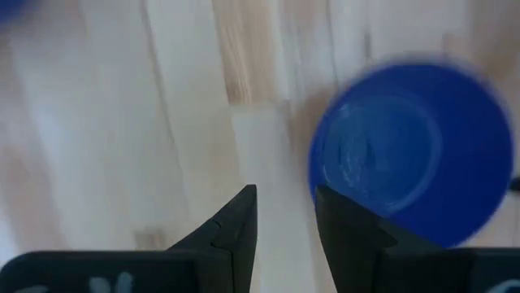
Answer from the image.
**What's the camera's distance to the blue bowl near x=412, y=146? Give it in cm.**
18.2

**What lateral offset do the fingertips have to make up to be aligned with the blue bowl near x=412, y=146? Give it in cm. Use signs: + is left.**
-9.4

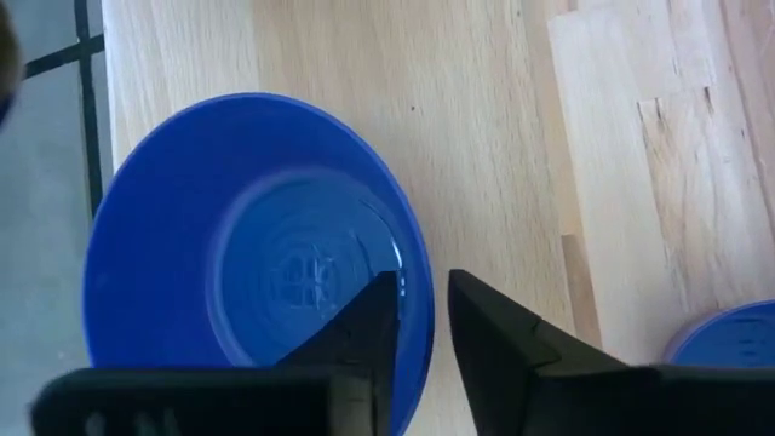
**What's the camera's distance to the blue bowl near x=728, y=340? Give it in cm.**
22.5

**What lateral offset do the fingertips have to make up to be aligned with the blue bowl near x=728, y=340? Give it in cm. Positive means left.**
-18.6

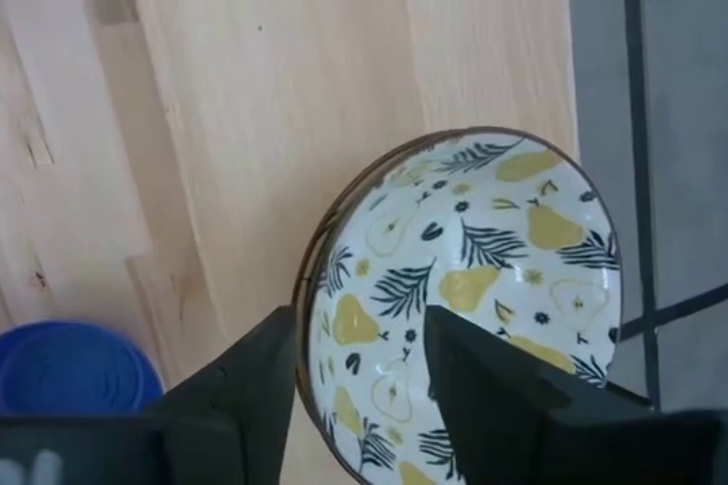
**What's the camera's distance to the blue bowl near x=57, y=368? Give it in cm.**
28.7

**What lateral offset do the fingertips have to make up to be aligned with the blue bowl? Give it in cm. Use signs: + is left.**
+18.2

